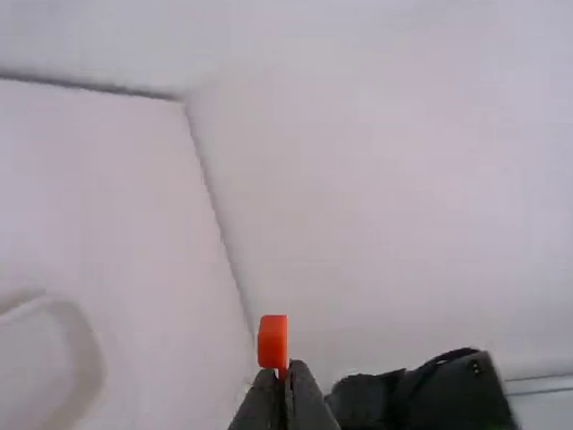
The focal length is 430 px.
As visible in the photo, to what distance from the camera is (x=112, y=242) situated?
0.624 metres

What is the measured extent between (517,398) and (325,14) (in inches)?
33.23

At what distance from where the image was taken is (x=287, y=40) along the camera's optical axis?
2.562 feet

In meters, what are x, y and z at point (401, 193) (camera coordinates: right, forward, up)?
(0.239, 0.886, 0.044)

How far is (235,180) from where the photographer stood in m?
0.972

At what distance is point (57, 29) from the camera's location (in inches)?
18.28

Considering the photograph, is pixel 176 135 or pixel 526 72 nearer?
pixel 526 72

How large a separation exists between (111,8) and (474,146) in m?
0.677

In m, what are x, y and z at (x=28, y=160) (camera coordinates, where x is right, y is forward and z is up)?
(-0.314, 0.512, 0.066)

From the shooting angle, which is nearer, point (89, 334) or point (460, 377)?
point (460, 377)

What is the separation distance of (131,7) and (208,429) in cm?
68.0

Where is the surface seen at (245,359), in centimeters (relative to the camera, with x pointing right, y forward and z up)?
(-9.6, 97.2, -33.6)

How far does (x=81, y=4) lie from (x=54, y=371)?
39.6 cm

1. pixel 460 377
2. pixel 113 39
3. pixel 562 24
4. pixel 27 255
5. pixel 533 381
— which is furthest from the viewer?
pixel 533 381

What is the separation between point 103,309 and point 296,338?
0.536 meters

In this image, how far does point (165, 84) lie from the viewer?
0.829m

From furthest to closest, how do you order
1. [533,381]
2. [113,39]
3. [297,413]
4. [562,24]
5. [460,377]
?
[533,381], [562,24], [113,39], [460,377], [297,413]

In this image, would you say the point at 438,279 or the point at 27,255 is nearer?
the point at 27,255

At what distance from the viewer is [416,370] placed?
0.281 metres

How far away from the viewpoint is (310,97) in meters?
0.892

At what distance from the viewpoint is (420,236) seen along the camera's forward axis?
89.3 centimetres

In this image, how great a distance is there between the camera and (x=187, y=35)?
0.604 meters

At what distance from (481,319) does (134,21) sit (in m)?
0.841
